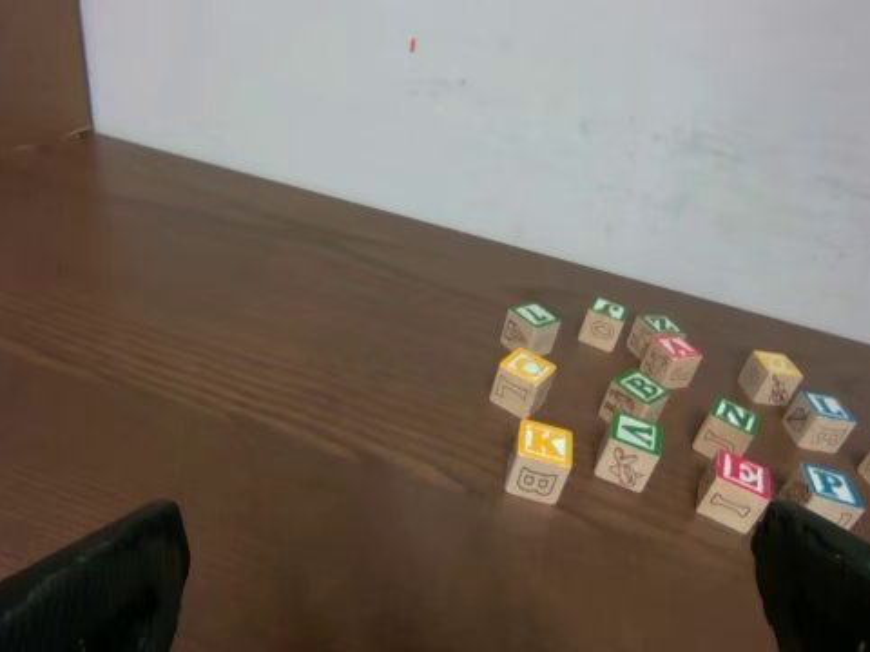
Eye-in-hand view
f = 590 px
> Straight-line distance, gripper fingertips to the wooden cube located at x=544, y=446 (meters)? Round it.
Approximately 0.23 m
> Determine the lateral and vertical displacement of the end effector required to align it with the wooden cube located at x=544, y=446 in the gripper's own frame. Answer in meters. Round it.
Right: 0.04 m, down: 0.13 m
